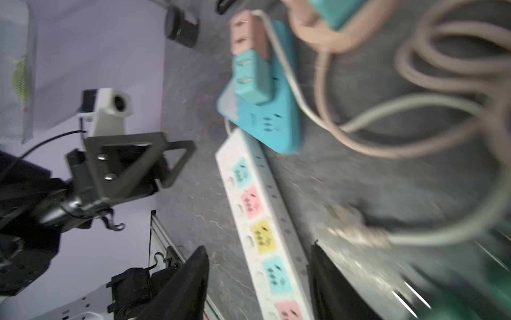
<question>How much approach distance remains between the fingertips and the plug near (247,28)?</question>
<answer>6.2 inches</answer>
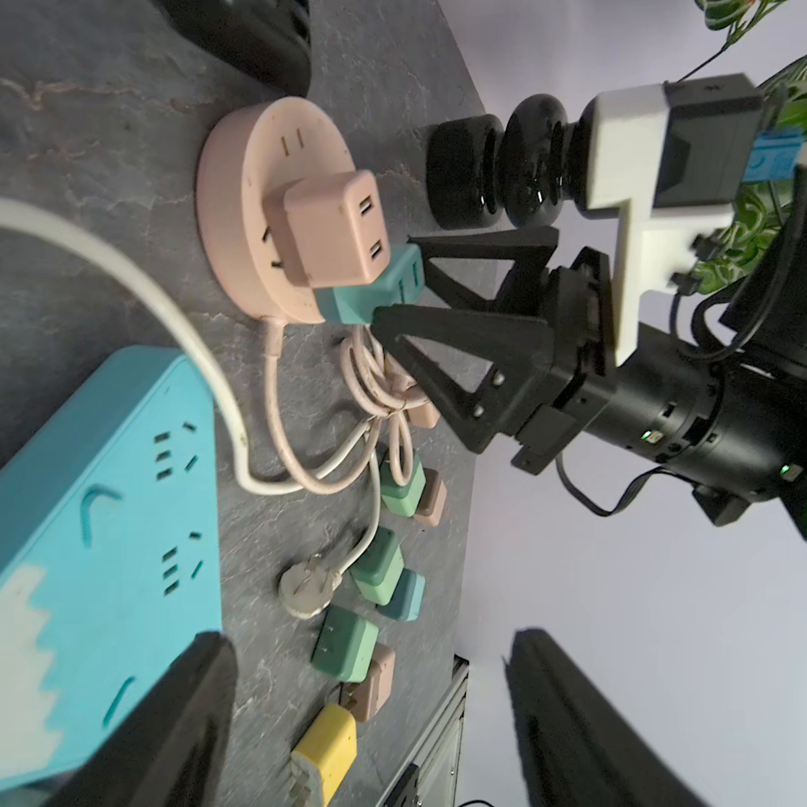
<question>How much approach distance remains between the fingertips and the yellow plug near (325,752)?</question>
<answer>4.3 inches</answer>
